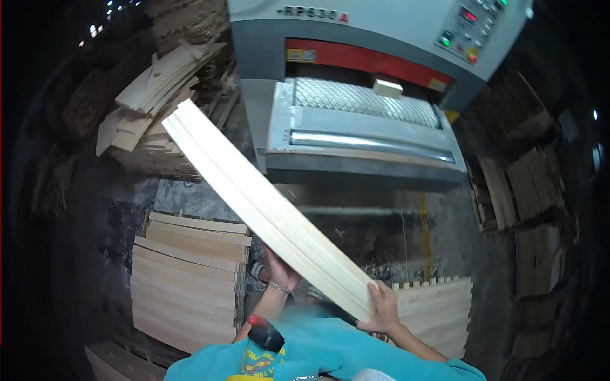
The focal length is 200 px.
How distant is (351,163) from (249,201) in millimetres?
327

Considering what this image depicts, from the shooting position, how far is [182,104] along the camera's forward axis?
444 millimetres

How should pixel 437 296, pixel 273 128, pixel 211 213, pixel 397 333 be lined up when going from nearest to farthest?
pixel 397 333, pixel 273 128, pixel 437 296, pixel 211 213

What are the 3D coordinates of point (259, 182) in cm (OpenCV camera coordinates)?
(-11.6, -2.7, 45.7)

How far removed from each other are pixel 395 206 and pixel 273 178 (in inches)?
41.83

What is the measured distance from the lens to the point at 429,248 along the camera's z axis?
4.806ft

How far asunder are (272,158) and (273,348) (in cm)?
49.9

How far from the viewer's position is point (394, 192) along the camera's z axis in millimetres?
1593

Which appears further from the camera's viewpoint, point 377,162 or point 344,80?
point 344,80

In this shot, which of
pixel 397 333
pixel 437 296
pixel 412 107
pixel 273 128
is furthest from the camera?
pixel 437 296

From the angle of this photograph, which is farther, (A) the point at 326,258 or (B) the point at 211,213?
(B) the point at 211,213

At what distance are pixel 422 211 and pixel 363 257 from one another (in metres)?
0.763

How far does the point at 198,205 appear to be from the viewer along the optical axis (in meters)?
1.470

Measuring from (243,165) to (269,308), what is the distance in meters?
0.348

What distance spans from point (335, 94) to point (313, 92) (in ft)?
0.284

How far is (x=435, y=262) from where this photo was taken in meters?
1.423

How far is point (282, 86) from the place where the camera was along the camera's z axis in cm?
67.0

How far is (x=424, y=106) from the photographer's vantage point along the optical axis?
725 mm

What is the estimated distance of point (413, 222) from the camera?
1.556m

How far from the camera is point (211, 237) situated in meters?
1.192

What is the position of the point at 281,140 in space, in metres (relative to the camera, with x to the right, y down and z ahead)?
(-0.082, -0.163, 0.582)

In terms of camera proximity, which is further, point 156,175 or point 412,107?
point 156,175

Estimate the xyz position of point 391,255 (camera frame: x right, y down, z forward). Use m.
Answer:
(0.676, 0.501, 1.418)
